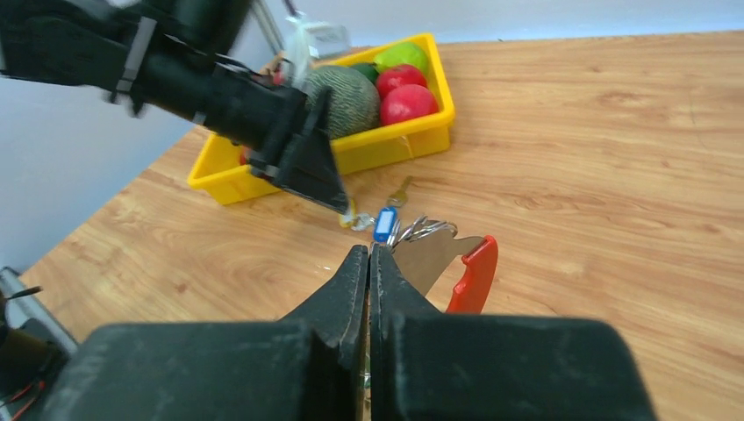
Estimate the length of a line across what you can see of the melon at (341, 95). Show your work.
True size ~ 9.1 cm
Edges: (333, 65), (352, 133)
Size in pixels = sqrt((352 - 333)**2 + (133 - 65)**2) = 71 px
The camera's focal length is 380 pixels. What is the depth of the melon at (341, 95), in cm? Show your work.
Depth = focal length * true size / size in pixels = 380 * 9.1 / 71 = 48.7 cm
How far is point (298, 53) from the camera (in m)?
0.340
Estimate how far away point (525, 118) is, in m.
0.483
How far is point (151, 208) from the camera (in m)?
0.626
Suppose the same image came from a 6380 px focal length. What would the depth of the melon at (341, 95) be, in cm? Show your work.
Depth = focal length * true size / size in pixels = 6380 * 9.1 / 71 = 817.7 cm
